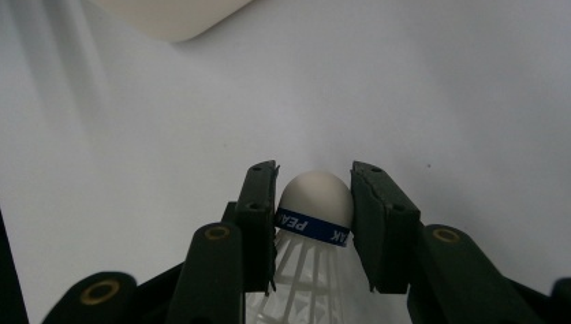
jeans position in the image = Not in the image
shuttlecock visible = Yes
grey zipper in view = No
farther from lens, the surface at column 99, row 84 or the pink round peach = No pink round peach in view
